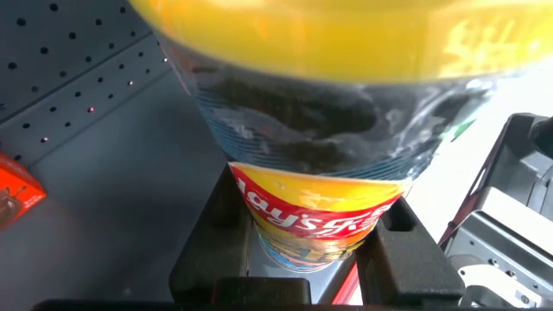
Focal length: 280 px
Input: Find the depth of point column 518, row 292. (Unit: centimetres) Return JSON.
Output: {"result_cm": 39.1}
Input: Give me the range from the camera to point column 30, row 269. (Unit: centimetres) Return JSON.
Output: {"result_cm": 22.7}
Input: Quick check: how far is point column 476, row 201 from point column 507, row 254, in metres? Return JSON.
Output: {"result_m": 0.084}
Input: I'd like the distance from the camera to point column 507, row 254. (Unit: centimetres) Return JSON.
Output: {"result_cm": 42.0}
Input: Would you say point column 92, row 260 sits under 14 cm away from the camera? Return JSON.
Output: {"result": false}
